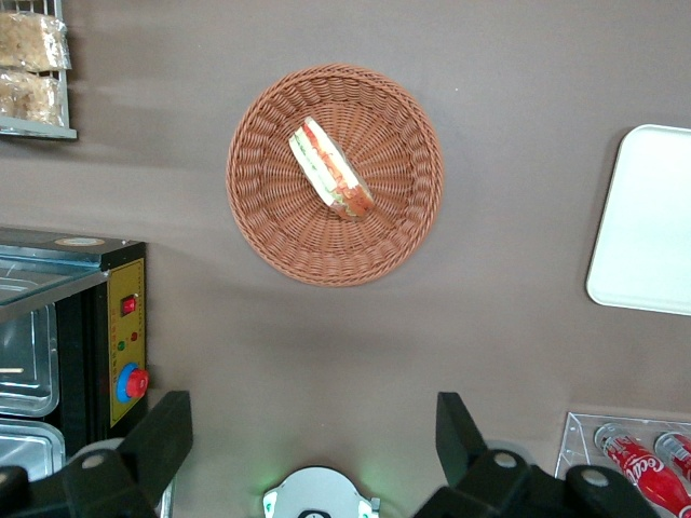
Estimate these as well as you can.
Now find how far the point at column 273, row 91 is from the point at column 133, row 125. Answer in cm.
Around 23.0 centimeters
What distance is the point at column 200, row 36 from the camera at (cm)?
Around 58.4 centimeters
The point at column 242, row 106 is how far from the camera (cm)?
Around 60.1 centimeters
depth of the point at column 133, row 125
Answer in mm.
Around 611 millimeters
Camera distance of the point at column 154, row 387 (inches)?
Around 27.3 inches
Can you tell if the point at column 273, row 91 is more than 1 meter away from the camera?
Nope
